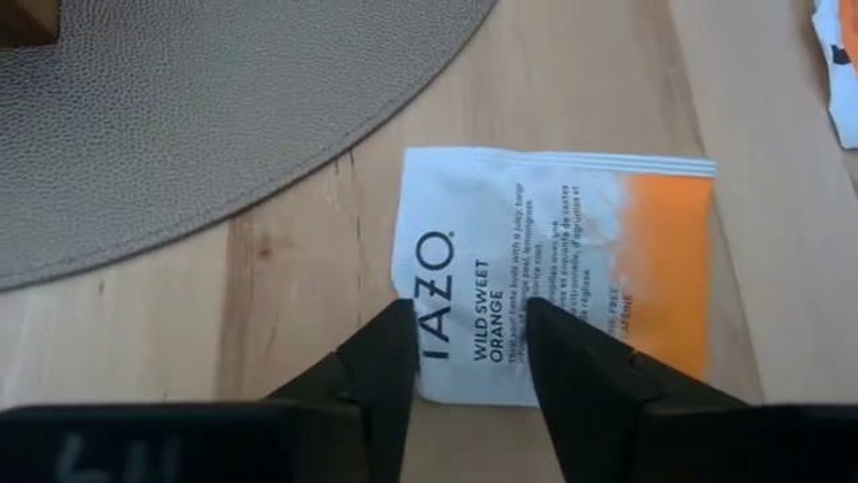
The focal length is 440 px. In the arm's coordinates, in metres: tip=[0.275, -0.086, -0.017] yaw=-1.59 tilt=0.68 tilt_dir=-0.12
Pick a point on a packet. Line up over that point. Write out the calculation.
Packet: at (570, 228)
Where the gripper would land: (472, 321)
Error right in the picture ≈ 0.023 m
Error up in the picture ≈ 0.020 m
Picture right, in the arm's axes = (cos(yaw), sin(yaw)) = (cos(-1.59), sin(-1.59)) = (-0.019, -1.000)
Picture up, in the arm's axes = (-sin(yaw), cos(yaw)) = (1.000, -0.019)
Move = error right · picture right + error up · picture up = 0.023 · (-0.019, -1.000) + 0.020 · (1.000, -0.019) = (0.020, -0.023) m
Target = tip + move = (0.275, -0.086) + (0.020, -0.023) = (0.295, -0.109) m
Distance to move = √(0.020² + (-0.023)²) = 0.030 m
Already lined up (within 0.02 m)? 0.030 ≥ 0.02, so no
